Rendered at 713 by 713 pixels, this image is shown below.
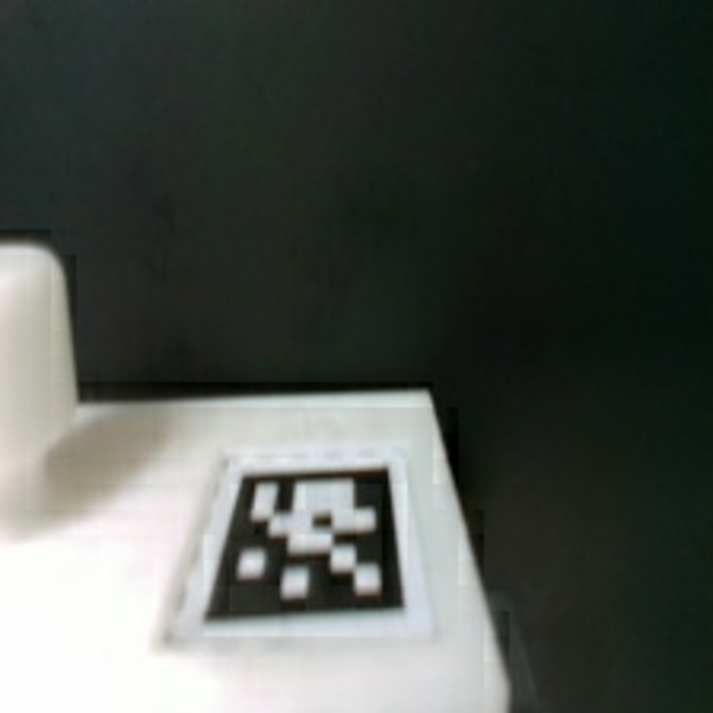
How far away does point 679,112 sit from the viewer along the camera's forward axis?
0.266 feet

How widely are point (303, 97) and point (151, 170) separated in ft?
0.08

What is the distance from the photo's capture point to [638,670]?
0.10m

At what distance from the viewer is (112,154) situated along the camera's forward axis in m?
0.08

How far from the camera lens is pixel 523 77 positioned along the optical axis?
8.0cm

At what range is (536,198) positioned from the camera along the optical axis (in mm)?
83

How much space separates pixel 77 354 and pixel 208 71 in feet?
0.12

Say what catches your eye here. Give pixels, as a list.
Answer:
- held tray [128, 510]

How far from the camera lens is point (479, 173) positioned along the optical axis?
0.268ft

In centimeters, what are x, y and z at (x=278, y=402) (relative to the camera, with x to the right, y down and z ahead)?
(-1.4, 0.5, 8.6)

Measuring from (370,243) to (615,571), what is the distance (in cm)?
5.7

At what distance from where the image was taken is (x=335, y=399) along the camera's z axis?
8.6 cm

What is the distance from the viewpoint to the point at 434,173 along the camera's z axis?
8.2 cm

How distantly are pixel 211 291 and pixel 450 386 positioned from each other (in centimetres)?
4.2

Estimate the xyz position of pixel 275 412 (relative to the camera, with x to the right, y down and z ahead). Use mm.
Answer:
(-14, 6, 84)
